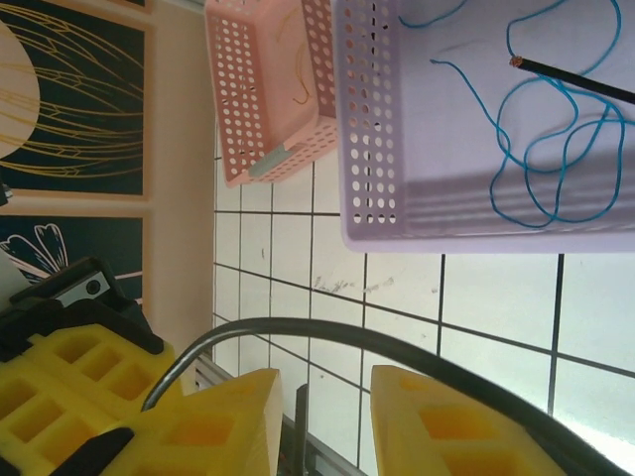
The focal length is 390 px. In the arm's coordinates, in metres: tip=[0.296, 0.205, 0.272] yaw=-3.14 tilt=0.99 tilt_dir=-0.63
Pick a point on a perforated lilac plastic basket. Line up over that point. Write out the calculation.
Perforated lilac plastic basket: pixel (397, 149)
Spot straight below the gripper: (633, 303)
Error right in the image ~ -0.177 m
Error up in the image ~ 0.142 m
Image right, in the arm's axes = (cos(yaw), sin(yaw)) = (cos(-3.14), sin(-3.14)) = (-1.000, -0.002)
Image up, in the arm's axes = (-sin(yaw), cos(yaw)) = (0.002, -1.000)
Move = error right * image right + error up * image up = -0.177 * (-1.000, -0.002) + 0.142 * (0.002, -1.000) = (0.177, -0.142) m
Goal = tip + move = (0.296, 0.205) + (0.177, -0.142) = (0.473, 0.063) m
Distance to move = sqrt(0.177**2 + (-0.142)**2) = 0.227 m
Lined up before moving (within 0.02 m)? 0.227 >= 0.02, so no
